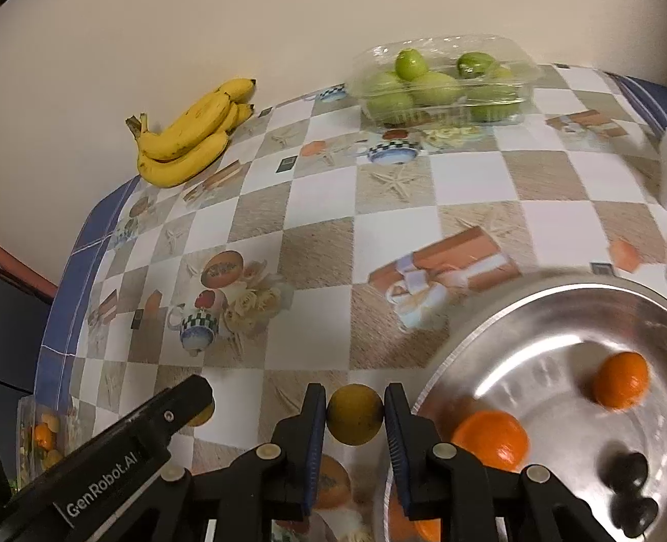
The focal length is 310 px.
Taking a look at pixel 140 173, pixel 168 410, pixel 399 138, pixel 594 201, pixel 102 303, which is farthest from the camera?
pixel 140 173

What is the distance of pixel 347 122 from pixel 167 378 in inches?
12.91

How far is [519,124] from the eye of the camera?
0.245 meters

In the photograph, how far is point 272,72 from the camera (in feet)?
1.254

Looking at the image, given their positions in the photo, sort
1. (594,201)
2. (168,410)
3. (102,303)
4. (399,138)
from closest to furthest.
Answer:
(168,410), (594,201), (399,138), (102,303)

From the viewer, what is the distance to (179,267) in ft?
1.041

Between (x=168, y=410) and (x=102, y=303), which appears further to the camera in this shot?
(x=102, y=303)

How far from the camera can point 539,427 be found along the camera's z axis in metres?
0.133

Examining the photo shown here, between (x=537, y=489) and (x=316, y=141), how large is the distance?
350 mm

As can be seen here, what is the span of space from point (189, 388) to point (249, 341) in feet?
0.319

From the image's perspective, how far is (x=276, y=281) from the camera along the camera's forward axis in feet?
0.830

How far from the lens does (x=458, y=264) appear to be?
7.94 inches

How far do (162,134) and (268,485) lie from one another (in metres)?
0.482

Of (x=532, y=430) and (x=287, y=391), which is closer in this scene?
(x=532, y=430)

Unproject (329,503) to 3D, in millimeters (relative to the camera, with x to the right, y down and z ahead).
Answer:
(-5, 144, 156)

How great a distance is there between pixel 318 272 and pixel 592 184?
24.6 centimetres

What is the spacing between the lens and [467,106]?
0.789 ft

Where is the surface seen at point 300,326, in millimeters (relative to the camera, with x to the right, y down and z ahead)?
(-24, 40, 225)

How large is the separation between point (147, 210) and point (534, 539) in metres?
0.542

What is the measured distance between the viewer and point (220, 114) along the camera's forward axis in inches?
14.58

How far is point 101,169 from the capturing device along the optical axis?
525 mm

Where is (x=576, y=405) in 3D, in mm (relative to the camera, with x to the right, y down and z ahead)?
(143, 74, 129)

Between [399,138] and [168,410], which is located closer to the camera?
[168,410]
